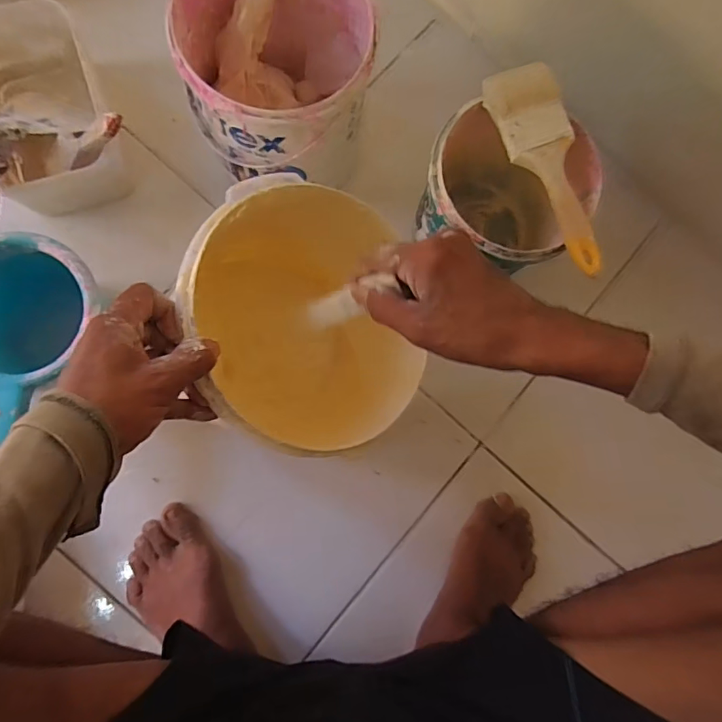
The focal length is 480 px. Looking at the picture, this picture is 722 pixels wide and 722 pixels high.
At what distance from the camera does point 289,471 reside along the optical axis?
56.9 centimetres

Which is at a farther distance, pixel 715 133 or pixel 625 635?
pixel 715 133

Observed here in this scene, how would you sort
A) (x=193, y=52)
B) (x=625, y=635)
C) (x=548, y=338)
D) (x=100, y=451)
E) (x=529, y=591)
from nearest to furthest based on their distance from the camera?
(x=100, y=451) → (x=548, y=338) → (x=625, y=635) → (x=193, y=52) → (x=529, y=591)

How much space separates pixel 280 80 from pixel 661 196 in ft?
1.736

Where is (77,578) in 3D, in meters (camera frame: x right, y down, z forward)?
(-0.315, 0.241, 0.536)

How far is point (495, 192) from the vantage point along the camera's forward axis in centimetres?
63.5

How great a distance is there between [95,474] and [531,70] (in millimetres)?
499

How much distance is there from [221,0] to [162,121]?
0.561ft

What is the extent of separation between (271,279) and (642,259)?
0.599 metres

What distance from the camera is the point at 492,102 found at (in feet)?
1.518

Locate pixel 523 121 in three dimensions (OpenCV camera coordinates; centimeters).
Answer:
(15.3, -22.5, 45.3)

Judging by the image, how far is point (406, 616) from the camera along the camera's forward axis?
0.561 metres

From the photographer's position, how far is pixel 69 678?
0.288 metres

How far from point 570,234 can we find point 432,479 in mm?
316

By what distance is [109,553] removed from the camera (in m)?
0.544

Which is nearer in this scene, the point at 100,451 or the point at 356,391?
the point at 100,451

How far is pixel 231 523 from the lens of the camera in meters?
0.554

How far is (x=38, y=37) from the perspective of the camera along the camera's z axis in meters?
0.549

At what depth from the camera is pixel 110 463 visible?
249 mm

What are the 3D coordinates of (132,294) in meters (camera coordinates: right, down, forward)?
(-0.142, -0.041, 0.300)

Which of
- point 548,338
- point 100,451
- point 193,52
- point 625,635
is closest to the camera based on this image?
point 100,451

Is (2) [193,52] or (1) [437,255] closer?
(1) [437,255]

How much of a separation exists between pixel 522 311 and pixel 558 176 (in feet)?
0.797
